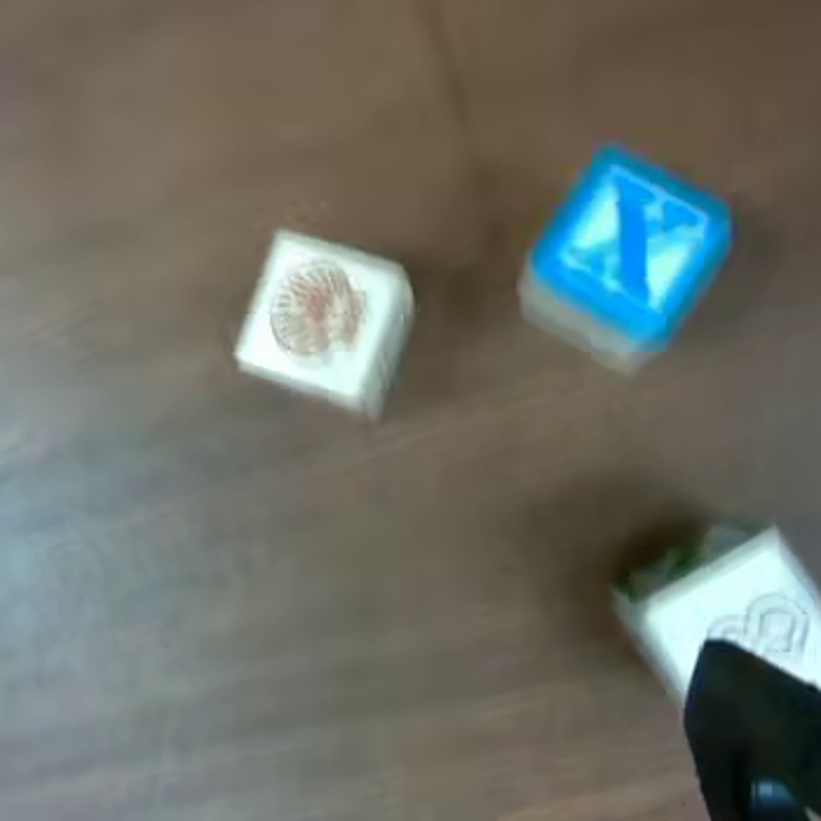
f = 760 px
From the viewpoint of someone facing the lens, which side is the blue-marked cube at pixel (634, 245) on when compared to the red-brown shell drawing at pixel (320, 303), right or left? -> left
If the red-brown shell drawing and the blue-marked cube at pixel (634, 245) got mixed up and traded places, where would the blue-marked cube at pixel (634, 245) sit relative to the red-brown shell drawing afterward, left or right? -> left
